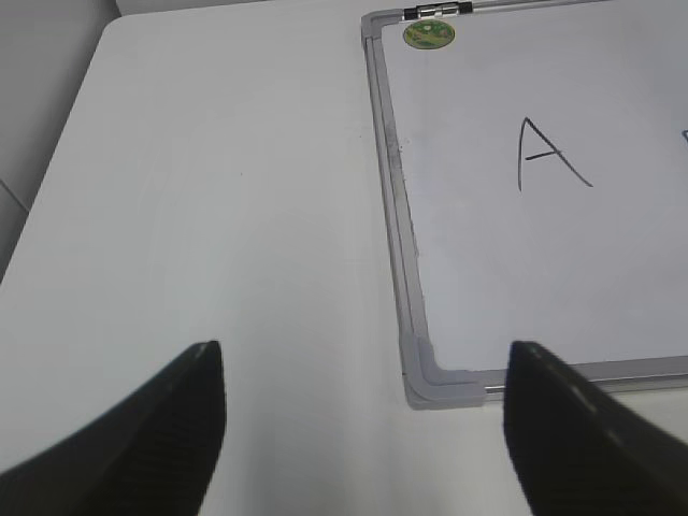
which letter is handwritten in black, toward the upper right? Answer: capital A
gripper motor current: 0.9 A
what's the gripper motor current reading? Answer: The gripper motor current is 0.9 A.
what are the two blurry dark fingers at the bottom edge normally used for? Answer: They're used for gripping and picking up objects.
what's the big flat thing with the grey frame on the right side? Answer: a whiteboard
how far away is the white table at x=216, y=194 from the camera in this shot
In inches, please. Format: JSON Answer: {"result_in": 18.5}
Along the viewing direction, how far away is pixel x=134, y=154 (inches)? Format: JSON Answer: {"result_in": 20.0}
